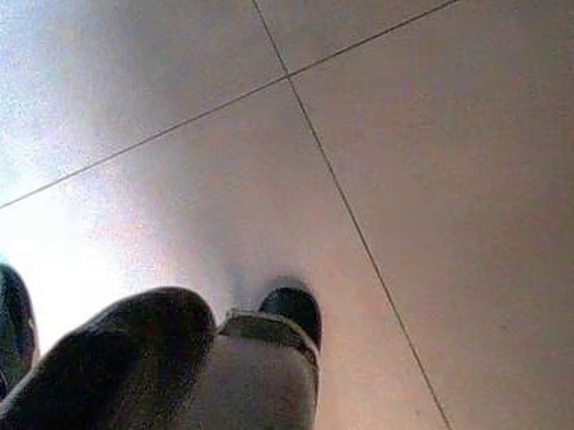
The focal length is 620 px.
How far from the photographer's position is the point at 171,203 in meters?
0.625

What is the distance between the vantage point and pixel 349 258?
1.993 ft

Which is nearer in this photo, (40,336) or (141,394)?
(141,394)

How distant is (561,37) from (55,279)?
562mm

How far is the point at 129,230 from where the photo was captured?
629mm

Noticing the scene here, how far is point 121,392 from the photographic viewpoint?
7.1cm

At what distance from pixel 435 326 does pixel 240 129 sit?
0.277 m

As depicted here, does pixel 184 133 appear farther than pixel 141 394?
Yes

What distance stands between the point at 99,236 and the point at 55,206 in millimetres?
53

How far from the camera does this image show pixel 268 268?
0.614 metres

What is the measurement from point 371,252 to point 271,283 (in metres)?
0.105

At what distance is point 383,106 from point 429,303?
201 millimetres

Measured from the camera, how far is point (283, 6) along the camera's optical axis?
0.619 m

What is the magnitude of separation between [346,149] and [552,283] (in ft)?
0.810

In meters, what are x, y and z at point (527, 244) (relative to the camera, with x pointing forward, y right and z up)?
(0.589, 0.241, -0.029)

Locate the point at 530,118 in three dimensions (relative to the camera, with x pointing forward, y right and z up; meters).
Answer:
(0.595, 0.243, 0.096)

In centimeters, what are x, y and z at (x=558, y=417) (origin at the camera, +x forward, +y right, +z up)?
(58.4, 27.5, -20.5)

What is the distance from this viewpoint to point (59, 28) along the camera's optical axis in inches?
25.29

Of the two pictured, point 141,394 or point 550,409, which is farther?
point 550,409

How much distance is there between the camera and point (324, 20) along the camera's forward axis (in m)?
0.614

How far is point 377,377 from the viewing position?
604mm
